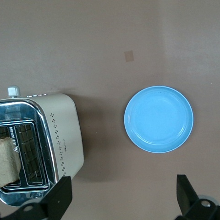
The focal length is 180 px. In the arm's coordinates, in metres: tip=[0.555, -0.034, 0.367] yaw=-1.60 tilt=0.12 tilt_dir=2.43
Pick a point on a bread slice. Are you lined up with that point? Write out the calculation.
Bread slice: at (3, 163)
Where the gripper would land: (142, 110)
Gap right in the image ≈ -0.291 m
Gap up in the image ≈ -0.080 m
Image right, in the arm's axes = (cos(yaw), sin(yaw)) = (cos(-1.60), sin(-1.60)) = (-0.029, -1.000)
Image up, in the arm's axes = (-sin(yaw), cos(yaw)) = (1.000, -0.029)
Move = gap right × image right + gap up × image up = -0.291 × (-0.029, -1.000) + (-0.080) × (1.000, -0.029) = (-0.072, 0.293) m
Target = tip + move = (0.555, -0.034) + (-0.072, 0.293) = (0.483, 0.259) m
Distance to move = √((-0.072)² + 0.293²) = 0.302 m
Lined up (within 0.02 m)? 0.302 ≥ 0.02, so no
